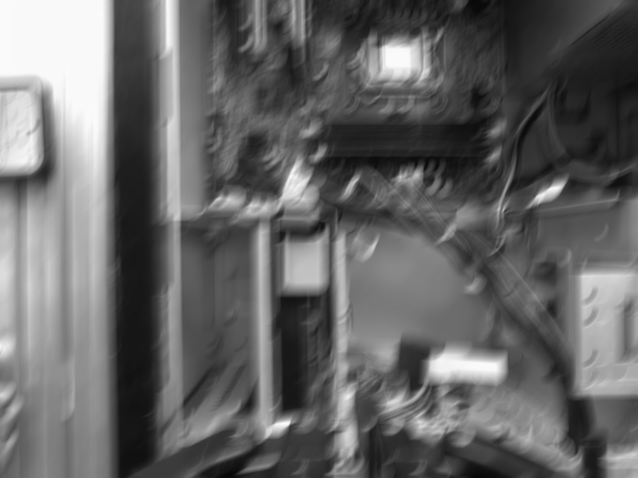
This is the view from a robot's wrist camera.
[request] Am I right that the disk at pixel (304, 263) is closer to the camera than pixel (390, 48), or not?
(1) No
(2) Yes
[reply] 2
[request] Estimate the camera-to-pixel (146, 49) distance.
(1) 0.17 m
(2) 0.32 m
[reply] 1
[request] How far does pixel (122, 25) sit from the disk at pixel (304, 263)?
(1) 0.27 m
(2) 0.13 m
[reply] 2
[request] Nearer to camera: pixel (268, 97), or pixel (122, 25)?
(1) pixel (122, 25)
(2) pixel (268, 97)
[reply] 1
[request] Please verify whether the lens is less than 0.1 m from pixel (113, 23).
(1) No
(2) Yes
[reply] 1
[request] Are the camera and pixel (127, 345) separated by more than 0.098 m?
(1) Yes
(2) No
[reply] 1
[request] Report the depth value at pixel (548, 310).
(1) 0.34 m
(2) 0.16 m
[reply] 1
